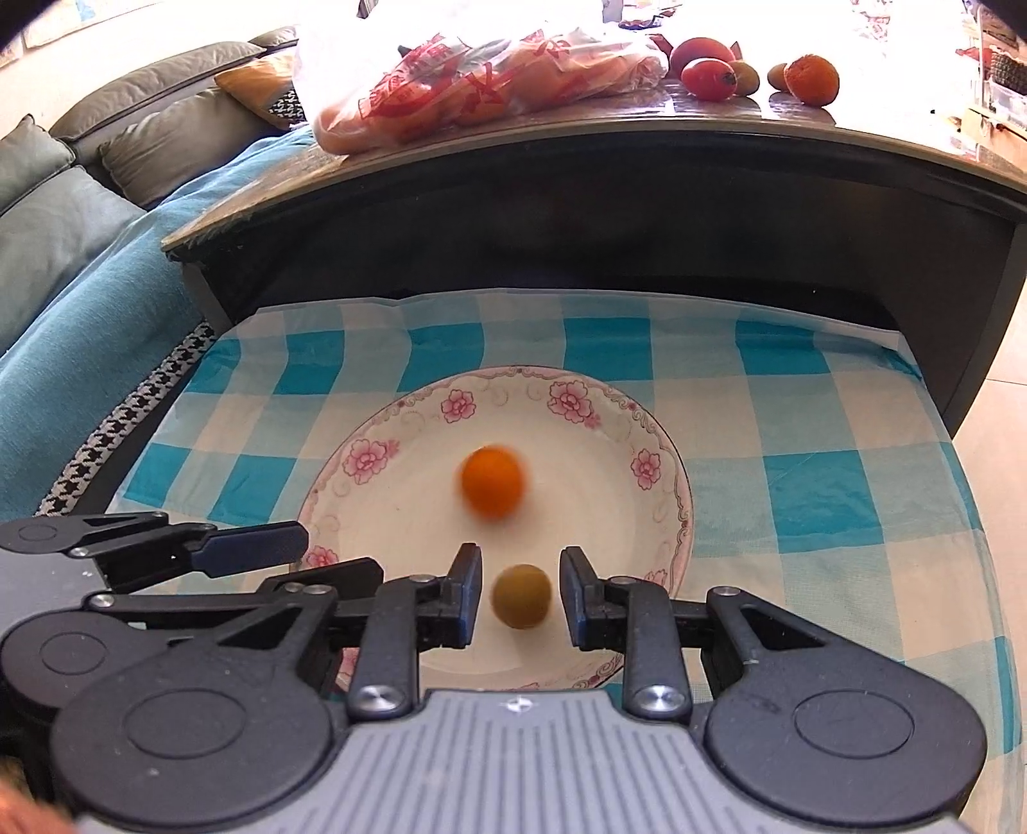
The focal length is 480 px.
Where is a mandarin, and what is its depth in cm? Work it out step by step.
Pixel: (490, 476)
Edge pixels: (463, 497), (522, 468)
Span in pixels = √((522 − 463)² + (497 − 468)²) = 66 px
Real span ≈ 3.0 cm
Distance from the camera = focal length × real span / span in pixels = 480 × 3.0 / 66 = 21.8 cm
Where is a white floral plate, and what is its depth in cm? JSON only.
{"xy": [608, 485], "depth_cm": 22.1}
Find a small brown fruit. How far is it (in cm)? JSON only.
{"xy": [775, 76], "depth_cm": 21.8}
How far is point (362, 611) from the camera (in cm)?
9.0
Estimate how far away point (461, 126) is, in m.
0.227
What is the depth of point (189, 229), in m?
0.278
